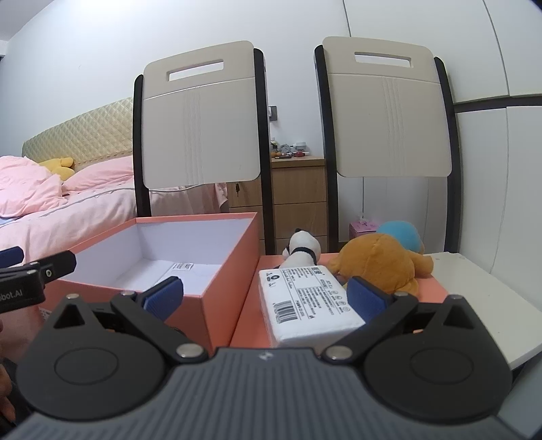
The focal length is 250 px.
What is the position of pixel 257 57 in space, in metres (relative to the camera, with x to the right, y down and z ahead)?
(-0.014, -0.359, 0.484)

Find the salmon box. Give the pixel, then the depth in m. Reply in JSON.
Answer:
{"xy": [190, 249], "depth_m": 0.552}

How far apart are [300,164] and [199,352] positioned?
94.1cm

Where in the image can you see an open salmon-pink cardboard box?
(217, 270)

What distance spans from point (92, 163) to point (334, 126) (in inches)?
58.02

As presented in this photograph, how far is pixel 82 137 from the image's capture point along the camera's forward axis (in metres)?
1.282

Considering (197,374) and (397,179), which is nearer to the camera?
(197,374)

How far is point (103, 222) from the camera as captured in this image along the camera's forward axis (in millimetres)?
474

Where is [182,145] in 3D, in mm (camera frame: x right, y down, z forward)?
(-186, -165, 542)

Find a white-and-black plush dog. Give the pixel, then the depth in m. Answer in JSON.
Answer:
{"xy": [302, 252], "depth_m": 0.365}

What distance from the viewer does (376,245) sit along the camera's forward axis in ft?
0.989

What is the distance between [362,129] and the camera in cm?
48.4

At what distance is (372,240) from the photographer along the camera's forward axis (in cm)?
31.7

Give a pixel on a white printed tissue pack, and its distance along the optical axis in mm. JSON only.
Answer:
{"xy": [305, 300], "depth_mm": 227}

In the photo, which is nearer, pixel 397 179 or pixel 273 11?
pixel 397 179

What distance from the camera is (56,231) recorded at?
0.355m

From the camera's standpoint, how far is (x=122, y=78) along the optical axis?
1.268 m

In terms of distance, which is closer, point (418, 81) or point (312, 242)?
point (312, 242)

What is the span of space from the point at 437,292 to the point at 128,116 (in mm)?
1569

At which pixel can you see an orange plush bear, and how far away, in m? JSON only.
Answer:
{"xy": [379, 262], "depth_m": 0.290}

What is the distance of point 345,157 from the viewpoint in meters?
0.498

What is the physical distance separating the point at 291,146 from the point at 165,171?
2.914ft
